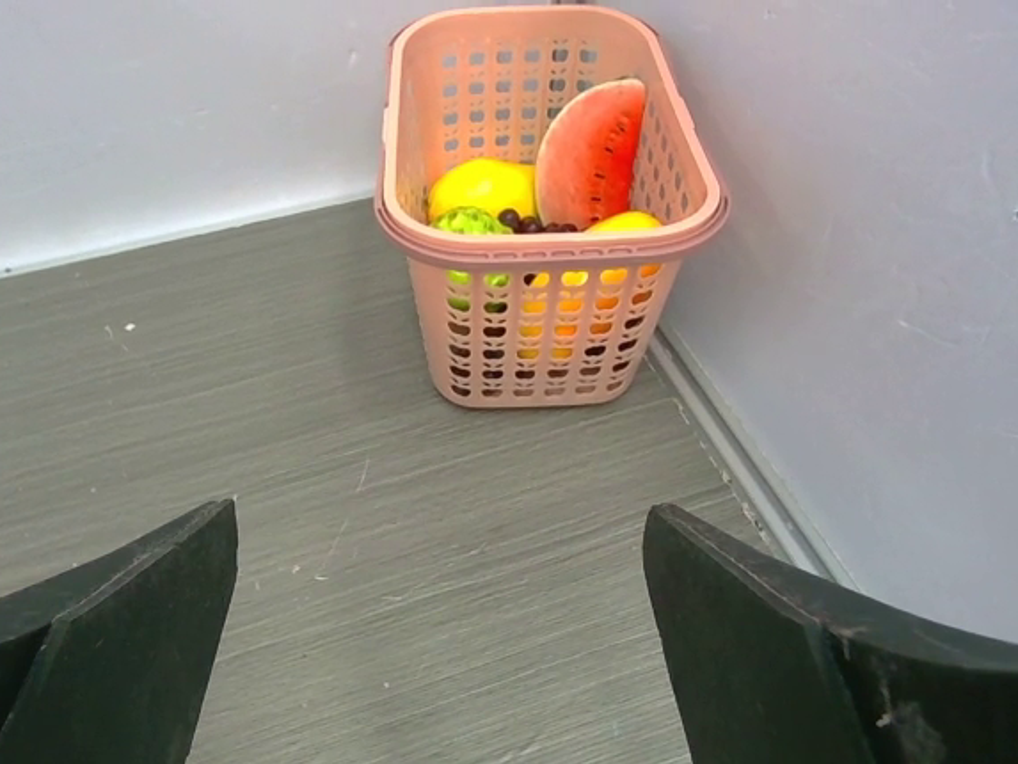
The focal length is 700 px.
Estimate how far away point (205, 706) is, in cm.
39.8
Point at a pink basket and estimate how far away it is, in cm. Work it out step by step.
Location: (533, 318)
Opposite edges: (377, 212), (725, 198)
Size in pixels = sqrt((725 - 377)**2 + (212 - 198)**2) = 348 px
True size ~ 19.4 cm
Distance from the camera = focal length * true size / size in pixels = 700 * 19.4 / 348 = 39.0 cm
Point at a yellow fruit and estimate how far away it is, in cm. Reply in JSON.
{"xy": [494, 185], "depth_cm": 58.5}
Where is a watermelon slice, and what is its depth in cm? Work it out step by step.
Location: (588, 150)
Opposite edges: (542, 143), (635, 157)
Size in pixels = sqrt((635 - 542)**2 + (157 - 143)**2) = 94 px
True size ~ 7.3 cm
Distance from the camera = focal length * true size / size in pixels = 700 * 7.3 / 94 = 54.4 cm
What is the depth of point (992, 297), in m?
0.335
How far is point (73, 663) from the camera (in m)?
0.086
